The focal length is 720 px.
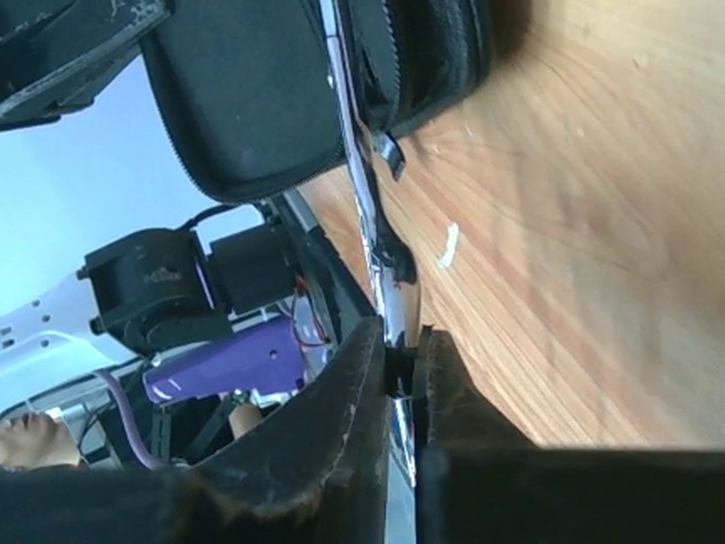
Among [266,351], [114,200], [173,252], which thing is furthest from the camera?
[266,351]

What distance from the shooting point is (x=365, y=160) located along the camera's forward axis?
15.5 cm

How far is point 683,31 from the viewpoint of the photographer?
3.51 inches

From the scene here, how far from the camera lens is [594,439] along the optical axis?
166 mm

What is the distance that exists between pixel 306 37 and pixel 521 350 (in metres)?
0.127

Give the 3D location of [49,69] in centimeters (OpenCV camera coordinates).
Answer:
(-12.2, -8.0, 29.4)

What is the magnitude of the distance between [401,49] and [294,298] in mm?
446

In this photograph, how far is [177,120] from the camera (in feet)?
0.943

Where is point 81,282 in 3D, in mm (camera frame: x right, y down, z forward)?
(-201, 7, 544)

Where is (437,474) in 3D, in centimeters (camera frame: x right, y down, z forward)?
(0.4, 0.9, 3.4)

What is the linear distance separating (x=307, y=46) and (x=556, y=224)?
5.13 inches

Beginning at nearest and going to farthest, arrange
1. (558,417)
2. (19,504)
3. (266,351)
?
1. (19,504)
2. (558,417)
3. (266,351)

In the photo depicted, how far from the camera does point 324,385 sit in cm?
10.8

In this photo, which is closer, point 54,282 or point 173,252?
point 173,252

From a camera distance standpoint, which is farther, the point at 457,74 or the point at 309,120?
the point at 309,120

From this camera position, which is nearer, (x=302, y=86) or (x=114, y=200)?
(x=302, y=86)

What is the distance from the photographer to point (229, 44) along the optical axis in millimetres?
264

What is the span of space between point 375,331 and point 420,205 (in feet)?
0.341

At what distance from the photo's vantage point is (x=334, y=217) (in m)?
0.395

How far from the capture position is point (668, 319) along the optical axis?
11.7 centimetres

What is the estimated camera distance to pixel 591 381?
15.6 cm
